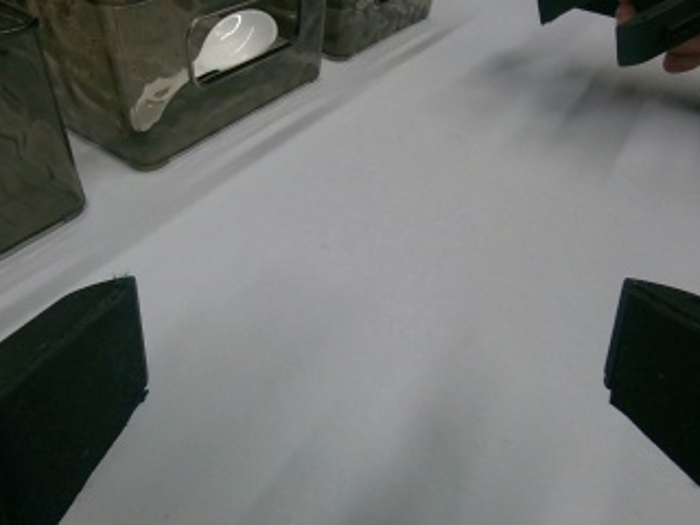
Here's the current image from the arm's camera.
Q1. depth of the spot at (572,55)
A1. From where the picture was taken, the spot at (572,55) is about 400 millimeters away.

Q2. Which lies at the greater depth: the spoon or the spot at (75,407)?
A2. When the spoon and the spot at (75,407) are compared by camera distance, the farther is the spoon.

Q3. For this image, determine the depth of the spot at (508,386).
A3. The picture puts the spot at (508,386) at a depth of 168 millimeters.

